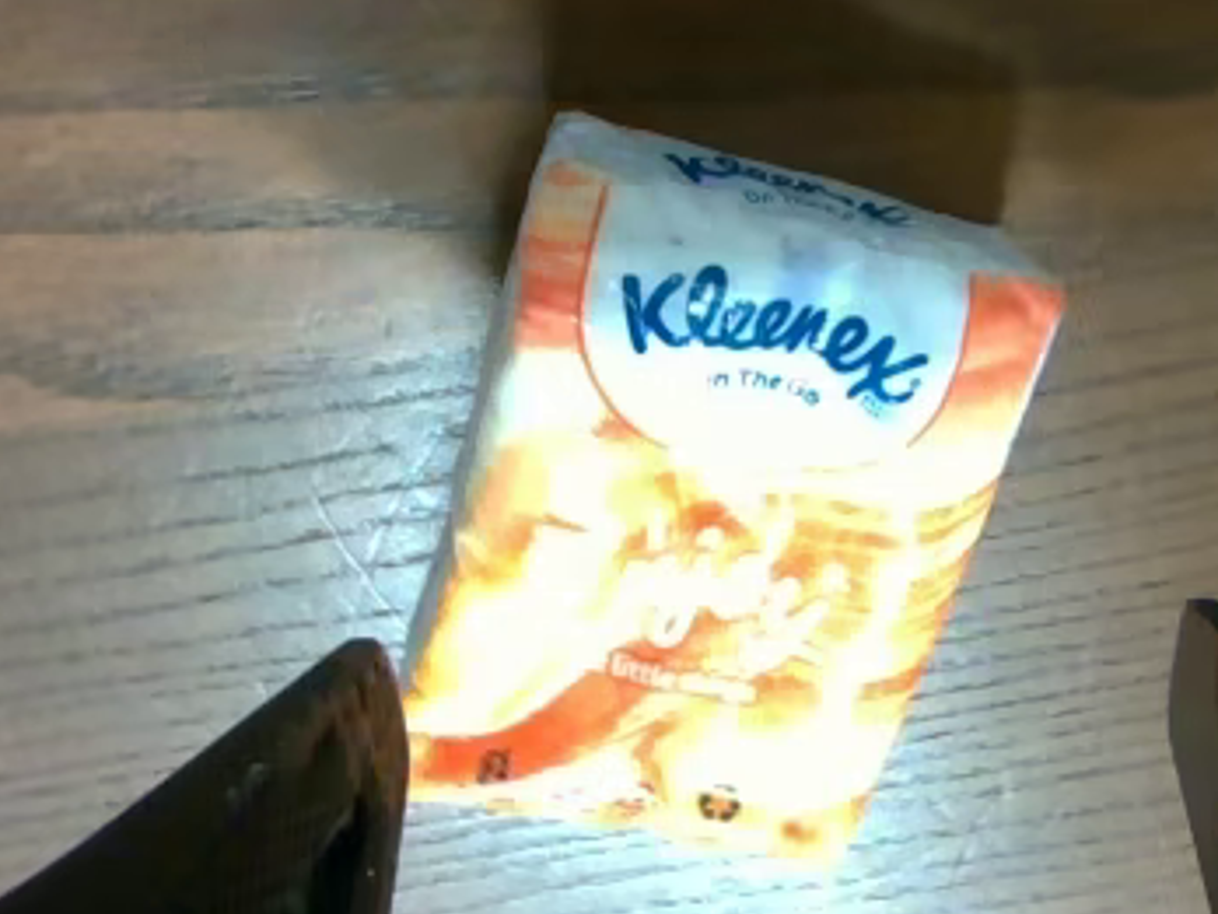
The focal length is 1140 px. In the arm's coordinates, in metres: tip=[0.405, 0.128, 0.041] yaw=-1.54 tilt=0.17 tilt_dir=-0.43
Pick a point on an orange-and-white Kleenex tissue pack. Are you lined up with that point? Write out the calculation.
Orange-and-white Kleenex tissue pack: pixel (771, 348)
Where the gripper would land: (741, 604)
Error right in the image ≈ 0.003 m
Error up in the image ≈ 0.026 m
Image right, in the arm's axes = (cos(yaw), sin(yaw)) = (cos(-1.54), sin(-1.54)) = (0.031, -1.000)
Image up, in the arm's axes = (-sin(yaw), cos(yaw)) = (1.000, 0.031)
Move = error right × image right + error up × image up = 0.003 × (0.031, -1.000) + 0.026 × (1.000, 0.031) = (0.026, -0.002) m
New position = tip + move = (0.405, 0.128) + (0.026, -0.002) = (0.431, 0.126) m
Distance to move = √(0.026² + (-0.002)²) = 0.026 m
Lined up (within 0.02 m)? 0.026 ≥ 0.02, so no
